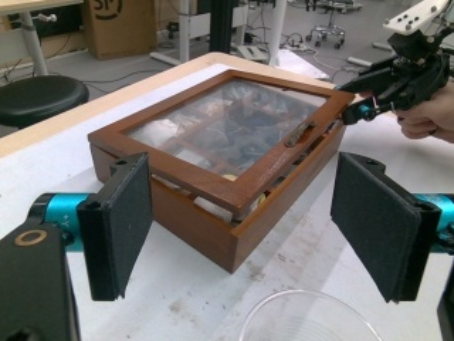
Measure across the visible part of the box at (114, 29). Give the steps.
Real size ≈ 54.7 cm
Edge pixels: (84, 29), (155, 29)
Size in the image = 155 - 84 = 71 px
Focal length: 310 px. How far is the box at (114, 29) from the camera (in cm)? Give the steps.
Distance from the camera = focal length * real size / size in the image = 310 * 54.7 / 71 = 238.8 cm
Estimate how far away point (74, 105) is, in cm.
100.9
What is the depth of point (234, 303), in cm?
24.9
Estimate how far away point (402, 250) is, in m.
0.073
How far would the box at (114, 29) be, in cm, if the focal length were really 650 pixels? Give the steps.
Distance from the camera = focal length * real size / size in the image = 650 * 54.7 / 71 = 500.8 cm
